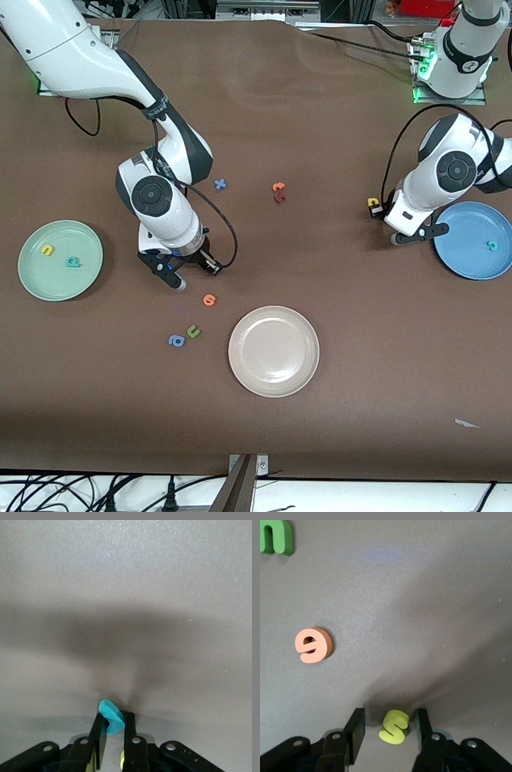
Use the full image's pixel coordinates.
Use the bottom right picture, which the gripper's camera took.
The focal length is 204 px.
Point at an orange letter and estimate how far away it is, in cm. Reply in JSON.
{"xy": [314, 645], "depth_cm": 14.9}
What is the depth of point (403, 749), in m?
0.165
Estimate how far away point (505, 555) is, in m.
0.127
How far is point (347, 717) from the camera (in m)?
0.166
